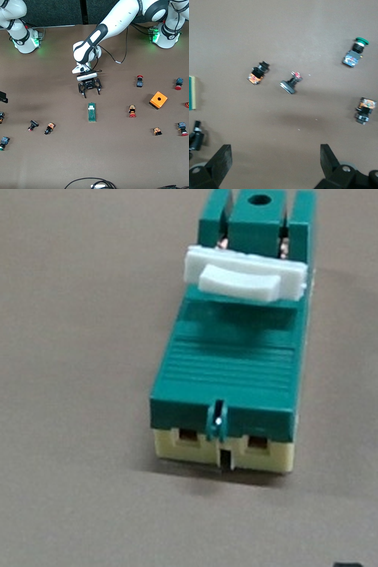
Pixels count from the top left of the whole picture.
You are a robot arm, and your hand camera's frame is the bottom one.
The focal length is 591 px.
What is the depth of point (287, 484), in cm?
18.1
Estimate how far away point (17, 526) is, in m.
0.17
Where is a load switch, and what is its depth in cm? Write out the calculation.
Position in the image: (236, 334)
Edge pixels: (176, 319), (306, 333)
Size in pixels = √((306 - 176)² + (333 - 319)²) = 131 px
True size ≈ 4.3 cm
Distance from the camera = focal length · true size / size in pixels = 591 · 4.3 / 131 = 19.4 cm
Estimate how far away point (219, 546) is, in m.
0.17
